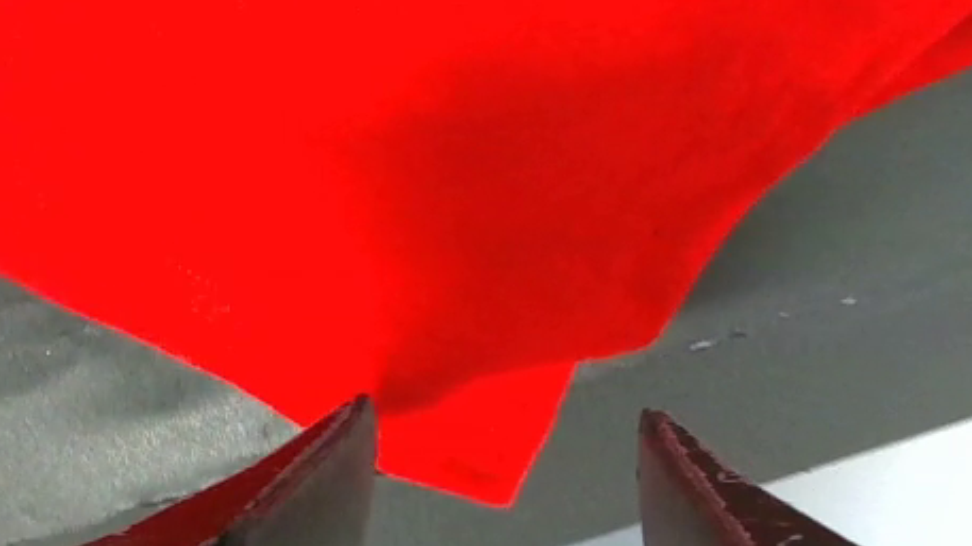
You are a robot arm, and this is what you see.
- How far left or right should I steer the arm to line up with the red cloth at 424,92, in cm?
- Just about 1.3 cm to the left.
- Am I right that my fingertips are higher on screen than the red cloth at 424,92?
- No.
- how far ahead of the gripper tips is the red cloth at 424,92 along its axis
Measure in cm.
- That'd be 3.4 cm.
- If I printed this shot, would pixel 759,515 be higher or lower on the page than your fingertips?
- Pixel 759,515 is lower in the shot.
